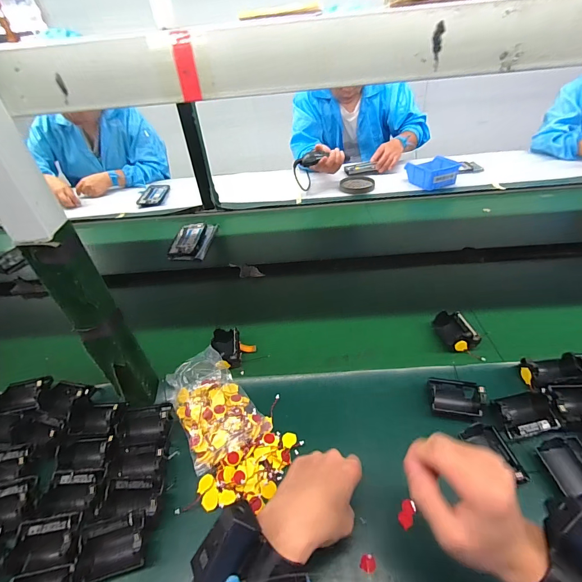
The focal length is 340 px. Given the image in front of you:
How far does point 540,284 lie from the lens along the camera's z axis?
0.790 meters

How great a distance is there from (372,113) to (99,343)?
126.8 centimetres

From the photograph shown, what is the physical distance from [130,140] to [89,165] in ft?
0.612

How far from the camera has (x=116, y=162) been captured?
1298 mm

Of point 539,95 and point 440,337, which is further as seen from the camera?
point 539,95

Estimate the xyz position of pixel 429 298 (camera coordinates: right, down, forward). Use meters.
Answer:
(0.345, 0.018, 0.836)

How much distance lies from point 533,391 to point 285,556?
40.2cm

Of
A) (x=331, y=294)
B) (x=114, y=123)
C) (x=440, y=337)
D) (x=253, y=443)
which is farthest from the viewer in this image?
(x=114, y=123)

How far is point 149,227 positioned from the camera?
988 millimetres

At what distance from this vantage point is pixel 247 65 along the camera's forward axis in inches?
11.14

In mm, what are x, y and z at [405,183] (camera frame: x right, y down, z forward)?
(379, -355, 1106)

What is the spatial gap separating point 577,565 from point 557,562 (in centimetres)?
1.4

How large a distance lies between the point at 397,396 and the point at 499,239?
2.139 ft

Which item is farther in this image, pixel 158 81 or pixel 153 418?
pixel 153 418

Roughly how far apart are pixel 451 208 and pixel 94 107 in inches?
37.60

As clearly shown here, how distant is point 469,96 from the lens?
2.149 metres

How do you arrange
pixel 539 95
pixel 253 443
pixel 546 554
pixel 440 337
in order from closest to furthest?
pixel 546 554 → pixel 253 443 → pixel 440 337 → pixel 539 95

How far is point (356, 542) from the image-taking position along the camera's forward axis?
0.389m

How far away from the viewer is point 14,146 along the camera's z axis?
0.992 ft

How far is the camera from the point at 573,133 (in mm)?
1163

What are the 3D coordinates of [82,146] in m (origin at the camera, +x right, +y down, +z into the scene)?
(-0.767, -0.531, 1.234)

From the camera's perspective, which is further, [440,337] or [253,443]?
[440,337]

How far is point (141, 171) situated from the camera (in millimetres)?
1254
